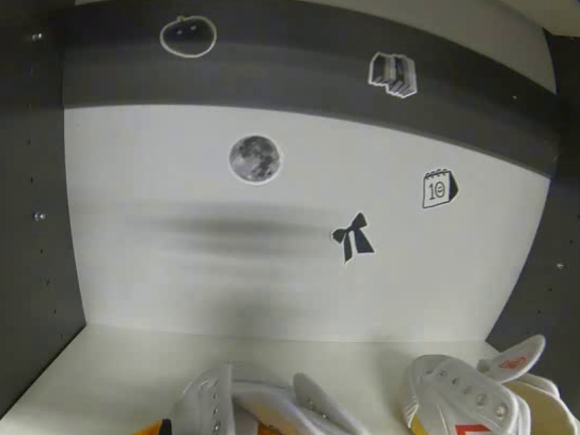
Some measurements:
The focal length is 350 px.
What's the depth to the surface at [469, 167]? In millimeters, please.
About 269 millimeters

Which one is deeper in the image, the surface at [96, 53] or the surface at [1, 363]?
The surface at [96, 53]

How far does the camera sit from the surface at [189, 156]? In millimeters, please.
About 243 millimeters

